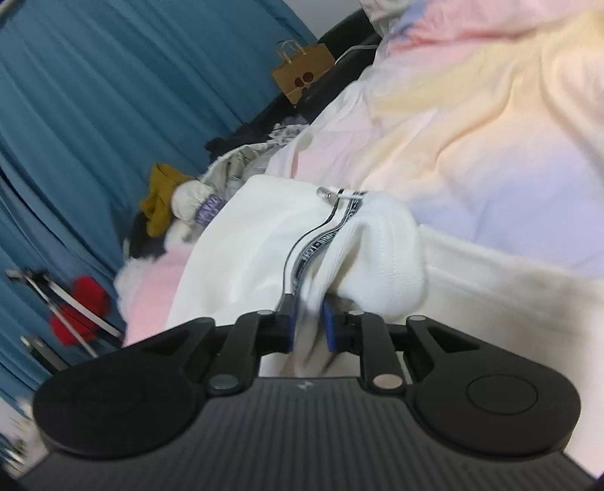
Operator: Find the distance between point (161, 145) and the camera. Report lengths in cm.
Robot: roughly 122.6 cm
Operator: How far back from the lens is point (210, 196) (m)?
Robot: roughly 0.863 m
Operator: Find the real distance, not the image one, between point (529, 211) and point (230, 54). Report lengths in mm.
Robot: roughly 1613 mm
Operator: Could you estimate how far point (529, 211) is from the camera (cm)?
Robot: roughly 12.7 cm
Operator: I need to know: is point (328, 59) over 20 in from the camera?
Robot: yes
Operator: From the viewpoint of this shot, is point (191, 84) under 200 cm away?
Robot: yes
